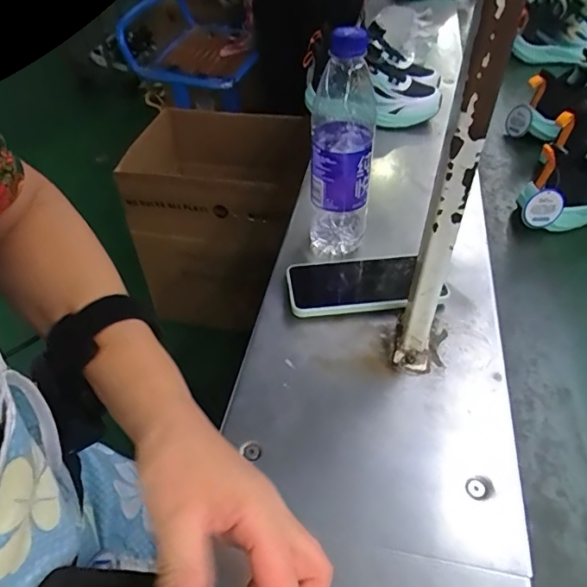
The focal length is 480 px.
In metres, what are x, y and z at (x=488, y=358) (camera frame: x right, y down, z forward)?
(0.180, 0.060, 0.446)

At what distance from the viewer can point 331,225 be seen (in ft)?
1.86

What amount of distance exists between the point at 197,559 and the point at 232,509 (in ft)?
0.09

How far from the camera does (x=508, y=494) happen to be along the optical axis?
1.189ft

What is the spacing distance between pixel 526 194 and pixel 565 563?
0.41 metres

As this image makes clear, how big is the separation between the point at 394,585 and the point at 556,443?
0.616 feet

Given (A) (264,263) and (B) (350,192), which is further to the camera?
(A) (264,263)

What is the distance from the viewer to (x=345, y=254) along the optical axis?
54.6 centimetres

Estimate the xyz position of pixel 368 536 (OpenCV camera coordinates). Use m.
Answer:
(0.054, 0.176, 0.350)

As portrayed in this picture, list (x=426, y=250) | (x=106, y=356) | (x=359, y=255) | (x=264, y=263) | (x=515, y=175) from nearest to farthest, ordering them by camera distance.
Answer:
(x=106, y=356)
(x=426, y=250)
(x=359, y=255)
(x=515, y=175)
(x=264, y=263)

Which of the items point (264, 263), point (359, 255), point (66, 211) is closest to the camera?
point (66, 211)

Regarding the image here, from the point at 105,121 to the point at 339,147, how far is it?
7.003 feet

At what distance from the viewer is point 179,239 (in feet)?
3.65

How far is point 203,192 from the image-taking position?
1.07 metres

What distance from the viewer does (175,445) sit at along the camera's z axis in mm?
248

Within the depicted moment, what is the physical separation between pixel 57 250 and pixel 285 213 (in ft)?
2.61

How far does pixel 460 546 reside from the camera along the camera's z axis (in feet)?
1.11

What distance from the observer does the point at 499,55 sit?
0.26 metres

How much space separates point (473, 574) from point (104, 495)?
27.2 centimetres

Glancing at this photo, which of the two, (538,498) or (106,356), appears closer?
(106,356)

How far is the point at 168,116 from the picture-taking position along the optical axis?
1308mm

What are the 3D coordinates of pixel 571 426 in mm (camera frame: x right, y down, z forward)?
(239, 115, 415)

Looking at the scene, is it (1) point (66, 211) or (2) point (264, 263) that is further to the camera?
(2) point (264, 263)
